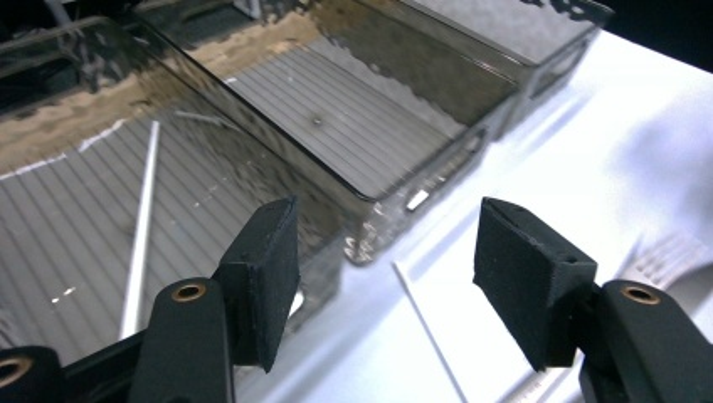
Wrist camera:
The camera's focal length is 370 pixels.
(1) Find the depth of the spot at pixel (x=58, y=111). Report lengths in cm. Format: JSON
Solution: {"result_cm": 28.1}
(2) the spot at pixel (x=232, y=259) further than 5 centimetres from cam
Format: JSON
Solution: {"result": true}
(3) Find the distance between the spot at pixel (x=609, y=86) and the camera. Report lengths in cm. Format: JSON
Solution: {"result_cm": 38.7}
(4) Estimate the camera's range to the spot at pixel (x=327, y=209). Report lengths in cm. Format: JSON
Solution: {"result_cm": 19.2}
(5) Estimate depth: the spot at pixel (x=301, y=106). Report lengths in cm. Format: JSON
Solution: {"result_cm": 33.6}
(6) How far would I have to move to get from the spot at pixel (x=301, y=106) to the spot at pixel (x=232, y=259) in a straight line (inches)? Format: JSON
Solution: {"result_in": 11.2}
